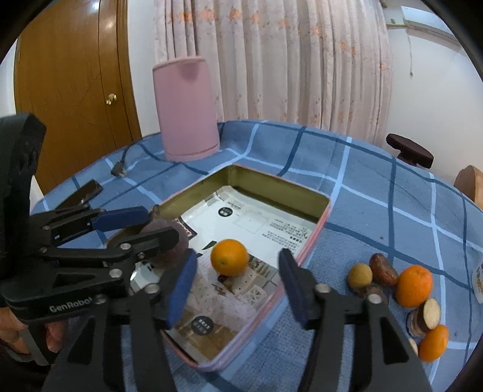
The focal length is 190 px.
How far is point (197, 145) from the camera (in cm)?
37.0
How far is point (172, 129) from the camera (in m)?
0.347
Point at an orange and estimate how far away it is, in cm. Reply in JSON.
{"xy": [230, 256], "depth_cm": 14.7}
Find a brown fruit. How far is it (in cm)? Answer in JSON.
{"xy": [385, 274], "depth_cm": 12.2}
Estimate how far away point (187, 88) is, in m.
0.295
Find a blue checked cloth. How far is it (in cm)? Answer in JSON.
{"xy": [389, 207], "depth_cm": 22.5}
